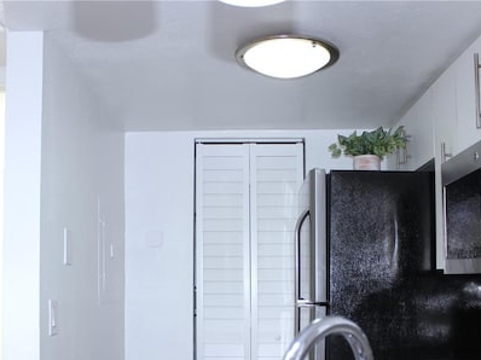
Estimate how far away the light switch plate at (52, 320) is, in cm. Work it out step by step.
Opposite edges: (52, 299), (52, 336)
True span: about 12.4 cm
Apparent span = 336 - 299 = 37 px
Focal length: about 580 px
Depth = focal length * true span / apparent span = 580 * 12.4 / 37 = 194.4 cm
